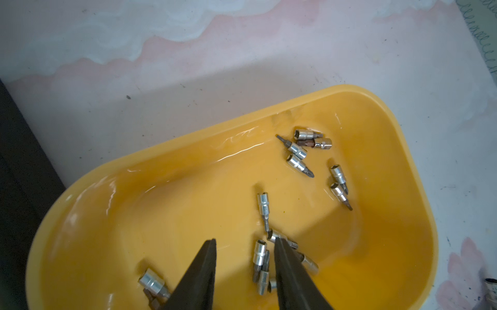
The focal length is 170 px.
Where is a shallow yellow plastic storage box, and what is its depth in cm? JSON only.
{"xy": [137, 215], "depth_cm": 14.1}
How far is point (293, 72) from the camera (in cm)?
19.9
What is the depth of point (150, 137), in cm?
15.4
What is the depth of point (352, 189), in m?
0.191
